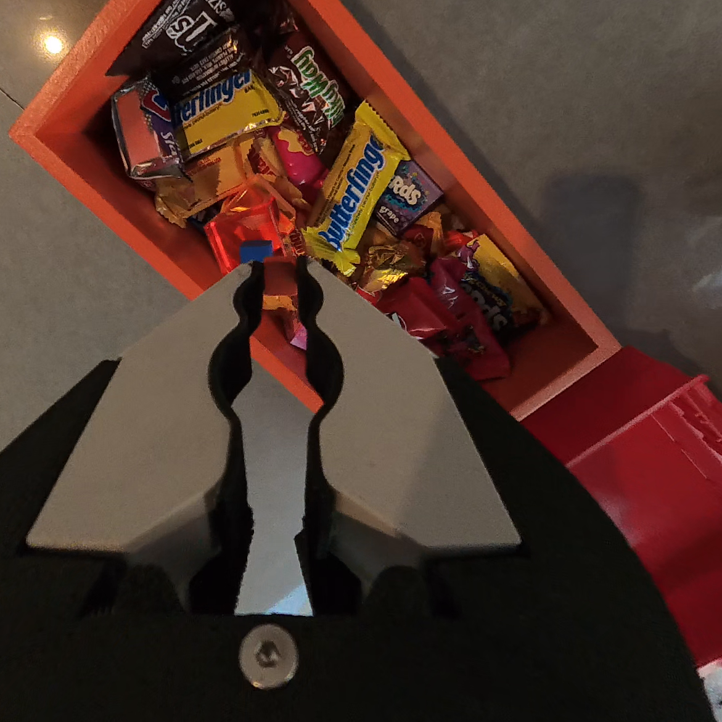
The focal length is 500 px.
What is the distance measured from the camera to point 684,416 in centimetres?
33.5

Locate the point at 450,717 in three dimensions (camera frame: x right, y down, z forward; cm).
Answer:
(0.7, 3.2, 5.2)

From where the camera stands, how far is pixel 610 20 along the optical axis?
27.5cm

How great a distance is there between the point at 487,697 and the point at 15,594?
0.173ft

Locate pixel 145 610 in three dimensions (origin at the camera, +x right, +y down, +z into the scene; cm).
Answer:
(-2.5, 2.8, 5.7)

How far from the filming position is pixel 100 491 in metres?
0.07

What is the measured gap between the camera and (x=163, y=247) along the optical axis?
0.664 feet

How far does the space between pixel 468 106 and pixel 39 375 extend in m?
0.33

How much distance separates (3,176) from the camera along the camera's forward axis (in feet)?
0.85

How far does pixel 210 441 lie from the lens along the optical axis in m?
0.08

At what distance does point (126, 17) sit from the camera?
0.16 meters

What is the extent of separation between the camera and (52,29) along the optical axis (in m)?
0.23

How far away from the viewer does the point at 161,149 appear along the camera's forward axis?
0.21 metres

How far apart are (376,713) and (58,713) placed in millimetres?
30

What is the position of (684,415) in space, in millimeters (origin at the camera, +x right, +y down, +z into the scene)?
(185, 28, 331)
